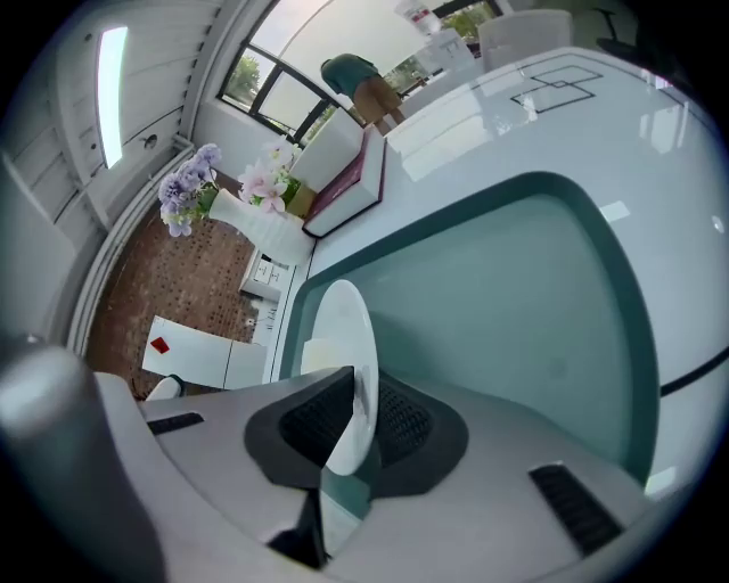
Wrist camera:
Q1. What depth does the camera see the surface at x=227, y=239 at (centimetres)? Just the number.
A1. 220.4

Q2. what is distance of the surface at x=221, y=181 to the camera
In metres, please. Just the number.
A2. 2.226

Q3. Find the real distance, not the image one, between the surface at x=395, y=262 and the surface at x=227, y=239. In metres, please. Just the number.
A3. 3.018

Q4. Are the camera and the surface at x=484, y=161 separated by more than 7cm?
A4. yes

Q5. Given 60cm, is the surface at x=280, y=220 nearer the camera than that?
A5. yes

